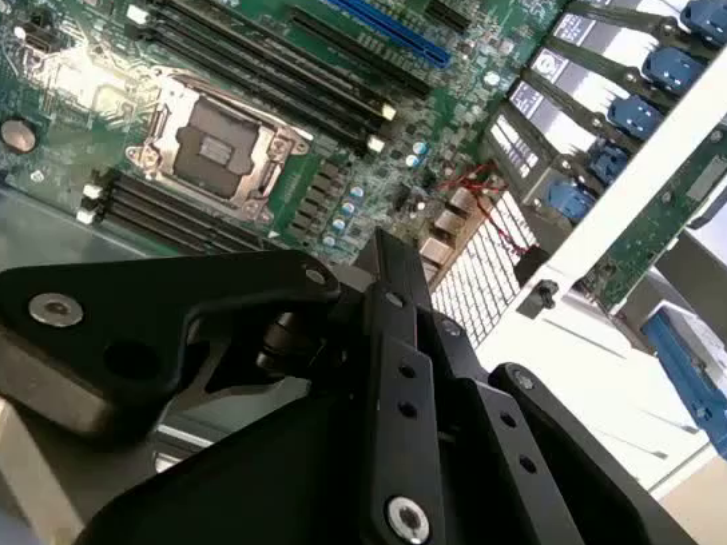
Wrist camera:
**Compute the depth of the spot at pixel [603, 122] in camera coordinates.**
21.9 centimetres.

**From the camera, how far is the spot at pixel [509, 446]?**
8.3 centimetres.

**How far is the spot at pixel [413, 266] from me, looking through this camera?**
14.5 centimetres.

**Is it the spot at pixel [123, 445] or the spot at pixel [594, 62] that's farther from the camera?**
The spot at pixel [594, 62].

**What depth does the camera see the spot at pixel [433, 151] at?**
33.8 centimetres.

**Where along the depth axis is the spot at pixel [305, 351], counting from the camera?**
10.8 centimetres.

